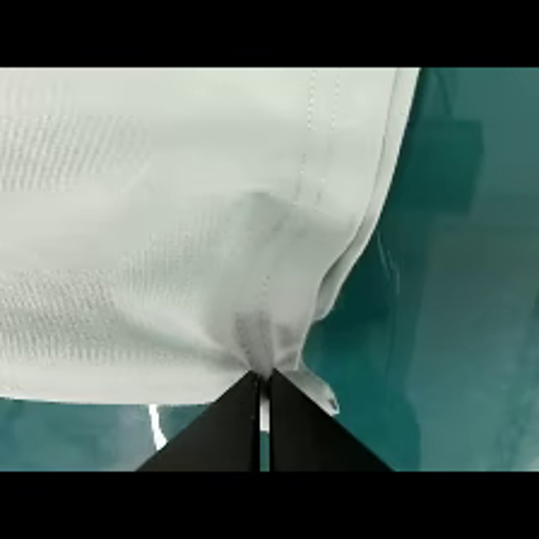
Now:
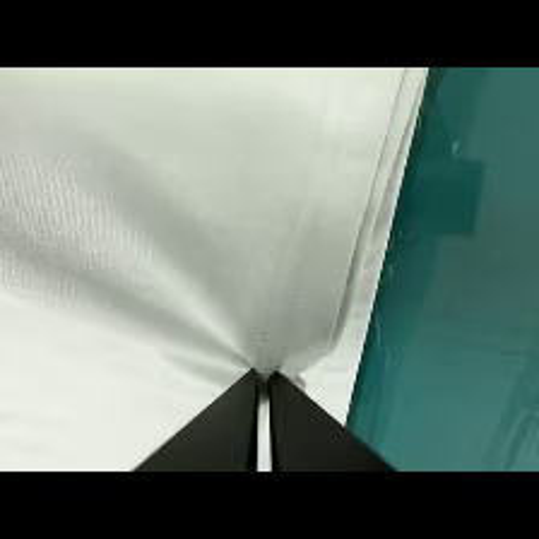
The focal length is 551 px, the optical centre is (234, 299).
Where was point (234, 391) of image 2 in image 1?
on the gripper
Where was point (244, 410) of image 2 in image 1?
on the gripper
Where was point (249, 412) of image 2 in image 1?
on the gripper
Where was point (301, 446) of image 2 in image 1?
on the gripper
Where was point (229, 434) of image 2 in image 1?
on the gripper
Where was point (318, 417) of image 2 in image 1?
on the gripper
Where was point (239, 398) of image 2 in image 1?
on the gripper
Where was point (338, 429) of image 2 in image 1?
on the gripper
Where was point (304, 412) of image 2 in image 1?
on the gripper
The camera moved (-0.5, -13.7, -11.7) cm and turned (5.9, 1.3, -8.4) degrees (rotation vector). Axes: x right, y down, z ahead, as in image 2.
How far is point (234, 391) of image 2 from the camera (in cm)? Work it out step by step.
Match in image 1: it moves with the camera, so can't triangulate
Depth ≈ 14.9 cm
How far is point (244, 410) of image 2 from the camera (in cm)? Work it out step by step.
Match in image 1: it moves with the camera, so can't triangulate
Depth ≈ 13.5 cm
